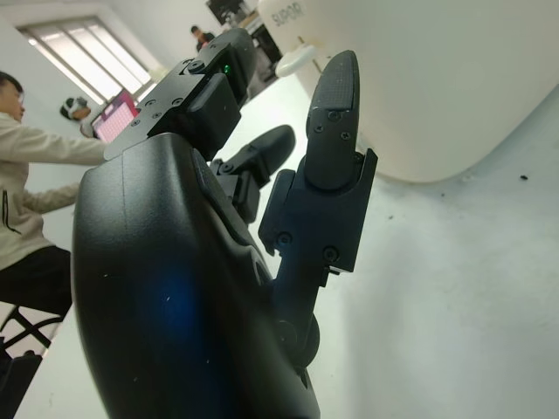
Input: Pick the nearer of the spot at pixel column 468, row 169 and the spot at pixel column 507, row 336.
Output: the spot at pixel column 507, row 336
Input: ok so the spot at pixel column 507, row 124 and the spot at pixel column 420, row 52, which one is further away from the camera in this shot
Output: the spot at pixel column 507, row 124
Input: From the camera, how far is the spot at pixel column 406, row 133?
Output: 15.2cm
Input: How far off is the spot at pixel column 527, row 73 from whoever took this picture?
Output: 13.9cm
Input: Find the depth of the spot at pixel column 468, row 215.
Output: 14.9cm
